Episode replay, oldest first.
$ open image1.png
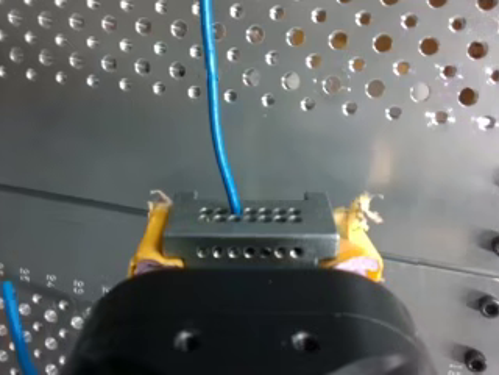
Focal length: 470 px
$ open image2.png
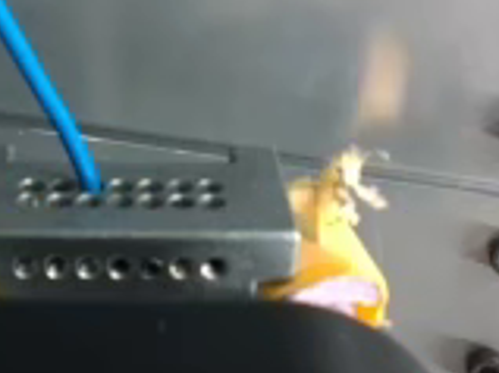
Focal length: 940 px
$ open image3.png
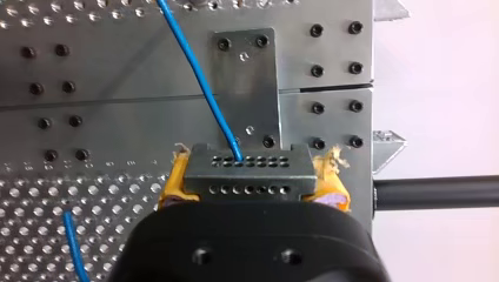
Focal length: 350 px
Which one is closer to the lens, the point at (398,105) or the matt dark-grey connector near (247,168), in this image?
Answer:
The matt dark-grey connector near (247,168) is nearer the lens.
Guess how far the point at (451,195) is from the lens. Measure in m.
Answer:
Maybe 0.330 m.
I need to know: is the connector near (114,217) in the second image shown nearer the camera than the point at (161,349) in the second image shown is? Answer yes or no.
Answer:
no
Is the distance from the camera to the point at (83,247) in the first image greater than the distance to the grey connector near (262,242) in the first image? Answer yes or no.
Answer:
yes
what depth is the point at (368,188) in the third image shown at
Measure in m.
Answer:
Estimated at 0.307 m.
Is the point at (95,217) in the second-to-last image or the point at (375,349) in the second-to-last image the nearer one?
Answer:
That would be the point at (375,349) in the second-to-last image.
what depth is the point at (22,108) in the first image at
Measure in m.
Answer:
Roughly 0.274 m from the viewpoint.
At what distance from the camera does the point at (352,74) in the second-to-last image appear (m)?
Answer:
The camera is 0.228 m from the point at (352,74) in the second-to-last image.
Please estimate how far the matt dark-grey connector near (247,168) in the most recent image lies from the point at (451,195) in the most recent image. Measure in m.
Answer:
Around 0.288 m.
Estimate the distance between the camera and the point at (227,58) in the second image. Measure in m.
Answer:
It's about 0.231 m away.
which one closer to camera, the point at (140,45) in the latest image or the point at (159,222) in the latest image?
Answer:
Going with the point at (159,222) in the latest image.
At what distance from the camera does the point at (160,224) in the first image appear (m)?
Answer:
Roughly 0.125 m.
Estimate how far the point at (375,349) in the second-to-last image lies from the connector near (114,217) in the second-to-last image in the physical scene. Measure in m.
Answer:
0.039 m
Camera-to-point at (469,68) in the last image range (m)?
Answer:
Approximately 0.310 m.
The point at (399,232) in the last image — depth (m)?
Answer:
0.350 m, roughly.
